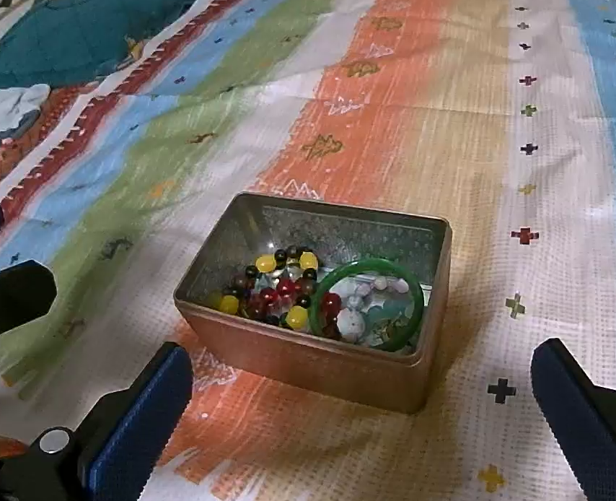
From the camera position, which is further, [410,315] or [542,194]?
[542,194]

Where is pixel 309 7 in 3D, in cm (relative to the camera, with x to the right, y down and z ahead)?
(-0.7, -40.1, 66.0)

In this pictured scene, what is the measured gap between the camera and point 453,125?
1.299 feet

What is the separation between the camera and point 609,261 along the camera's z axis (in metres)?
0.26

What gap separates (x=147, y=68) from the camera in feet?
2.13

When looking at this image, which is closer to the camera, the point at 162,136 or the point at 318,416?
the point at 318,416

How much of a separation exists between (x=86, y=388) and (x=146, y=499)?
0.12 meters

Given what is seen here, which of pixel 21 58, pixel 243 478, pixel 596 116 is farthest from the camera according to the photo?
pixel 21 58

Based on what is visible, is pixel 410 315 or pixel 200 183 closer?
pixel 410 315

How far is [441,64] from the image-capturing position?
46.8 centimetres

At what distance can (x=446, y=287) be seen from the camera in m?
0.24

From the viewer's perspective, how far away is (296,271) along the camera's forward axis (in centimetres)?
31.2

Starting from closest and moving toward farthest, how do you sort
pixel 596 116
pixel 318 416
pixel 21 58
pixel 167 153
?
pixel 318 416 → pixel 596 116 → pixel 167 153 → pixel 21 58

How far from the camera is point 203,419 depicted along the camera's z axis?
258mm

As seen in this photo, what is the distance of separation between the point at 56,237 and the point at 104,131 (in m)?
0.19

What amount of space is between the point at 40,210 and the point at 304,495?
0.43 metres

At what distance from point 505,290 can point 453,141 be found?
170mm

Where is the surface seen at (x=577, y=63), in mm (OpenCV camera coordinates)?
(310, -219, 416)

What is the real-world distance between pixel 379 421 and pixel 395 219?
11.8 cm

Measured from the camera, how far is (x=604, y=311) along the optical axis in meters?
0.24

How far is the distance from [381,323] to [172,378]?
19.1 cm

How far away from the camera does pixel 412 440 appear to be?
0.735ft

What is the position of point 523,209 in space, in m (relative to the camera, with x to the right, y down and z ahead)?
(0.164, -0.031, 0.310)
